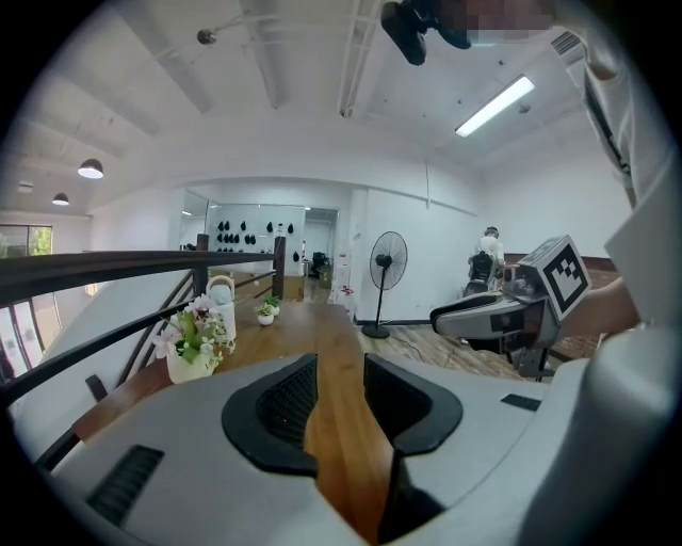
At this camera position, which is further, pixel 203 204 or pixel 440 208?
pixel 203 204

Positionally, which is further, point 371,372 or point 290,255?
point 290,255

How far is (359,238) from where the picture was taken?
2758 millimetres

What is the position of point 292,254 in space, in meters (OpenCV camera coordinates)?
(-1.264, -0.479, 4.093)

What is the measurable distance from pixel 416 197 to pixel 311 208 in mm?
2601

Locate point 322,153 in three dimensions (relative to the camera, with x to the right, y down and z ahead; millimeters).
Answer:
(-280, -1816, 2103)

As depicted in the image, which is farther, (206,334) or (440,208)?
(440,208)

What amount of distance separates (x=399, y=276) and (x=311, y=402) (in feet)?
7.467

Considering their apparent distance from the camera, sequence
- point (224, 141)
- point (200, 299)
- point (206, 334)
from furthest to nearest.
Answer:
point (224, 141), point (200, 299), point (206, 334)

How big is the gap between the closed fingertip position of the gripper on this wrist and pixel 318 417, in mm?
271

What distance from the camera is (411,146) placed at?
2.251 m

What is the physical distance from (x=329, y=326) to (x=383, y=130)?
313.5 centimetres

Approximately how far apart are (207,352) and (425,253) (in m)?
2.868

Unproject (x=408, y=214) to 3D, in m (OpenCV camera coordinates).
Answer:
(1.094, -0.934, 2.404)

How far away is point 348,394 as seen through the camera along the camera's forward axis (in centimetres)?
31.7

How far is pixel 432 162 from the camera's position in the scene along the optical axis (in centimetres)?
232.9

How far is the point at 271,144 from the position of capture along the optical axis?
1997mm

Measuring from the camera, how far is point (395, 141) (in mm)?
2208

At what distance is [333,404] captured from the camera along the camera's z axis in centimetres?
28.4

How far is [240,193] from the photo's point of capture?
341.6 centimetres

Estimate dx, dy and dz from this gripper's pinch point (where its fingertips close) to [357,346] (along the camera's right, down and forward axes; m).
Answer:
(0.051, 0.207, 0.428)

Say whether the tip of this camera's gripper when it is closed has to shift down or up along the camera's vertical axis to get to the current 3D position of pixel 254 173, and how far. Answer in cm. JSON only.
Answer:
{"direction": "up", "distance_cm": 155.1}

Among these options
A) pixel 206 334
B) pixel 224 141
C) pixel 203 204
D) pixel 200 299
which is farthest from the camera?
pixel 203 204

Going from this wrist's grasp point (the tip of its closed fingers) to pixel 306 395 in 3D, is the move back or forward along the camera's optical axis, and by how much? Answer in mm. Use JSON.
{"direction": "back", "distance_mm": 21}

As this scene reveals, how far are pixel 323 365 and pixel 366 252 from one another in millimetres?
2083

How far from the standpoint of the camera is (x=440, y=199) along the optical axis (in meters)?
2.417

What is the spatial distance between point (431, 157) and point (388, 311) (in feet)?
9.424
